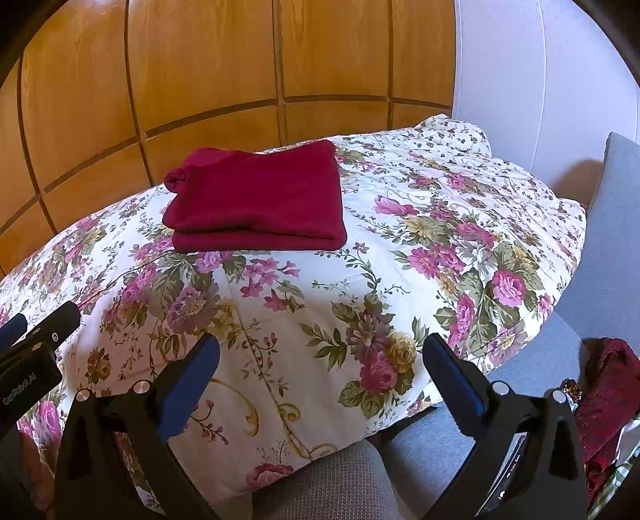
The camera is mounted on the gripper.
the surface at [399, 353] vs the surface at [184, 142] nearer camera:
The surface at [399, 353]
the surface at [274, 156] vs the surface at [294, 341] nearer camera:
The surface at [294, 341]
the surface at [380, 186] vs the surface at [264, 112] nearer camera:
The surface at [380, 186]
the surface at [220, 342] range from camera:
0.187 m
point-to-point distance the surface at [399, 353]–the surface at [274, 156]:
0.321 m
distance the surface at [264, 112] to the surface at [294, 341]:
0.630 m
